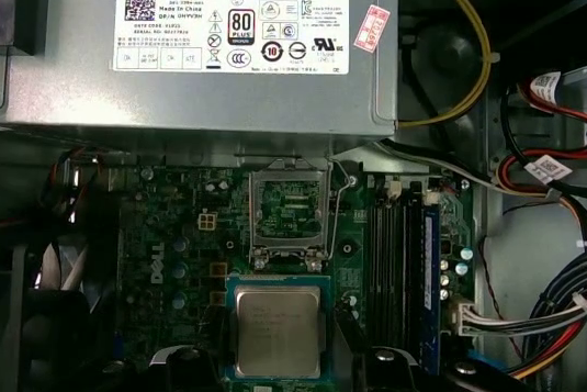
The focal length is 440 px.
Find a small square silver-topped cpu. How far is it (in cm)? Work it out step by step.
Pixel: (277, 316)
Edge pixels: (277, 287), (277, 377)
Apparent size = 377 - 287 = 90 px
Real size: about 3.2 cm
Distance = focal length * real size / apparent size = 440 * 3.2 / 90 = 15.6 cm
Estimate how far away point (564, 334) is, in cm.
21.9
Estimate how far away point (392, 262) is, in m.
0.271
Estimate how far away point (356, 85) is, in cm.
14.2
